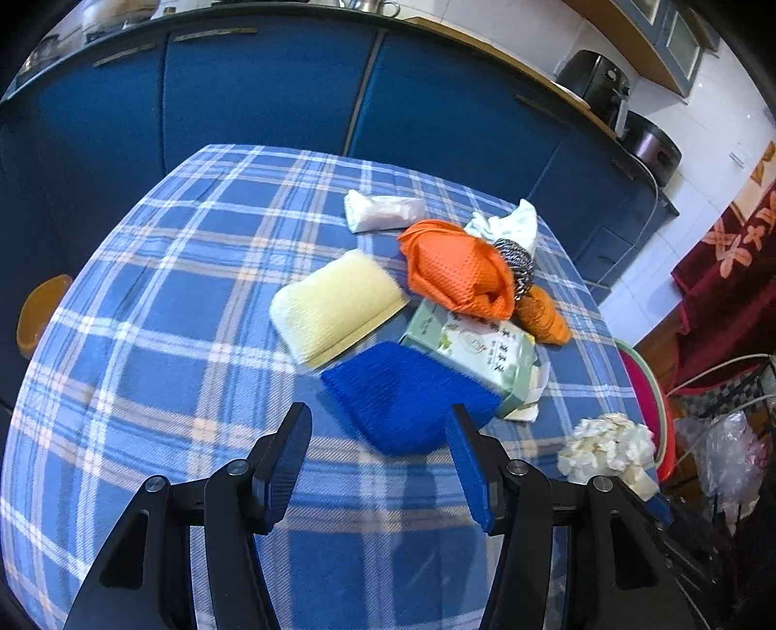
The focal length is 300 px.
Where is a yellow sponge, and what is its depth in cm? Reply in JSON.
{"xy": [321, 313], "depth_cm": 16.4}
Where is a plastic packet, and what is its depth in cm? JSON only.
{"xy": [364, 213], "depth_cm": 24.2}
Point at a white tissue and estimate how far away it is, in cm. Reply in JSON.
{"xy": [605, 445], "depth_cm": 11.9}
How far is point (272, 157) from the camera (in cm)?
31.8
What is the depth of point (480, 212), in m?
0.36
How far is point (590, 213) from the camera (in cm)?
70.1
